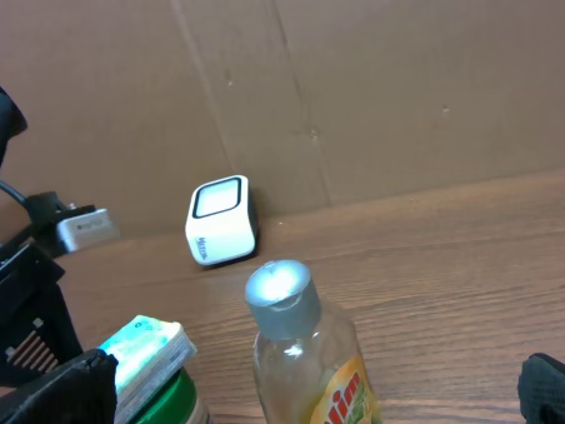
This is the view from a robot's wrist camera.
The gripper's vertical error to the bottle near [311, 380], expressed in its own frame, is 72 mm down.
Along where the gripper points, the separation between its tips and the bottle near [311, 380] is 67 mm.
